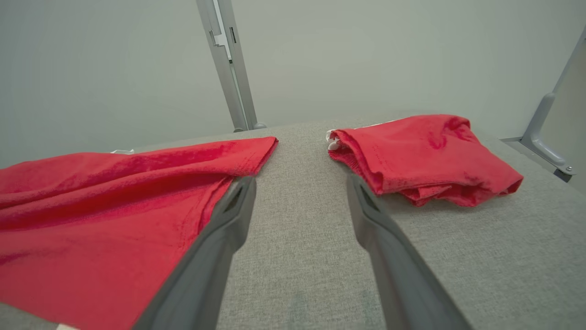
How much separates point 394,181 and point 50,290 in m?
0.302

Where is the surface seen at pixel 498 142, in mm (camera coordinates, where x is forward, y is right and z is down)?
(312, 295, -30)

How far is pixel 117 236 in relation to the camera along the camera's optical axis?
0.207m

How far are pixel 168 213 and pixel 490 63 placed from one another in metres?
0.886

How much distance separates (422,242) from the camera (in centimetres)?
18.6

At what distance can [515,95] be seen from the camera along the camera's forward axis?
0.698 m

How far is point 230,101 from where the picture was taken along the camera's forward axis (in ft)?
2.134

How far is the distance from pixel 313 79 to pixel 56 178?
0.571m

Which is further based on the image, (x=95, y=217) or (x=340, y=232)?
(x=95, y=217)

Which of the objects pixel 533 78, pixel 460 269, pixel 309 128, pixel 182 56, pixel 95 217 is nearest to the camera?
pixel 460 269

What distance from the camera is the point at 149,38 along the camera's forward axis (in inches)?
21.17

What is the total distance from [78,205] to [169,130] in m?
0.489

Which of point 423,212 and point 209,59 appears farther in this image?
point 209,59

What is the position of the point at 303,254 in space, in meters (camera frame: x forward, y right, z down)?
(0.187, 0.010, 0.075)

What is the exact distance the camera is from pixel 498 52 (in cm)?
61.7

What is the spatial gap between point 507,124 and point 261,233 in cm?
98.5

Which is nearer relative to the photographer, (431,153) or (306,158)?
(431,153)

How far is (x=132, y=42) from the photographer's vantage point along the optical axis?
538 mm

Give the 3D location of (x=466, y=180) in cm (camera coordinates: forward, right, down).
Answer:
(18.4, 14.5, 1.4)

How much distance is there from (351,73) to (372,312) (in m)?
0.610

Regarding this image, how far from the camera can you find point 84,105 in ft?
2.006

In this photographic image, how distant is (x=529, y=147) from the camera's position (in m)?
0.780

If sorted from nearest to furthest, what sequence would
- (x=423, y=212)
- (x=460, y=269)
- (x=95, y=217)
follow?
(x=460, y=269) → (x=423, y=212) → (x=95, y=217)
